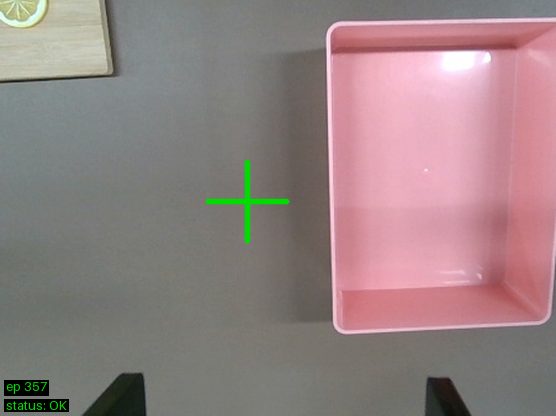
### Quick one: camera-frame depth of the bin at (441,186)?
57.3 centimeters

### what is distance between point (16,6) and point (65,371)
44.7 centimeters

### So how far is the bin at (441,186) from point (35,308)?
53.6 centimeters

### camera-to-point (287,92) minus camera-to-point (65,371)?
-8.8 centimeters

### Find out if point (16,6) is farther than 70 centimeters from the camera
no

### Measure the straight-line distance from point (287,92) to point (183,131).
13.2 centimeters

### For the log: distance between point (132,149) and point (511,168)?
45.9 centimeters

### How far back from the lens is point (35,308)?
63.2 centimeters

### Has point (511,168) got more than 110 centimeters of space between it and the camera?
no

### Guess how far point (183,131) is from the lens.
57.7 centimeters

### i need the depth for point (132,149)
58.4 centimeters

